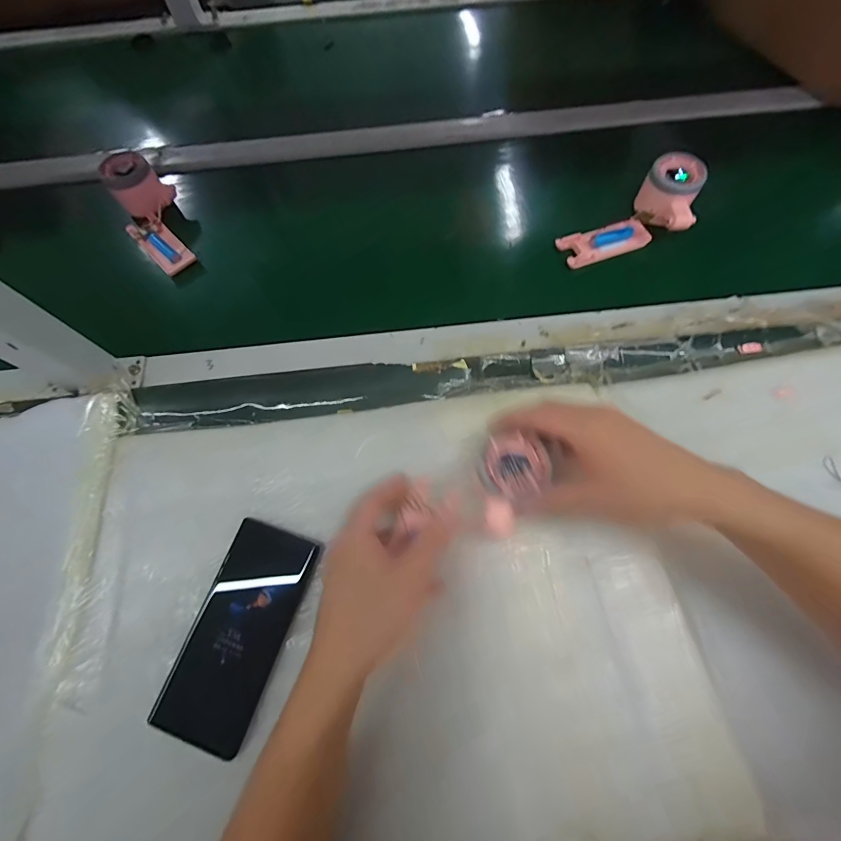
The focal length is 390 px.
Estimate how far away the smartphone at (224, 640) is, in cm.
31.2
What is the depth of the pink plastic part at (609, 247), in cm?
45.7
